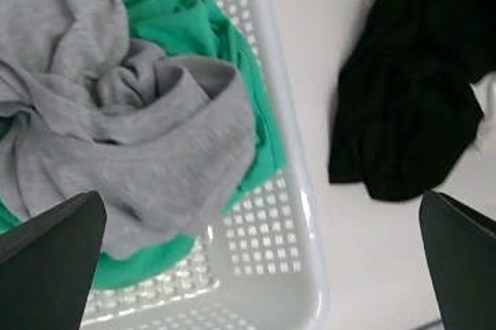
TCP to the white basket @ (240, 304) along tool axis: 87mm
fingertips → the green cloth @ (172, 15): 261mm
the white basket horizontal side vs hand: Left
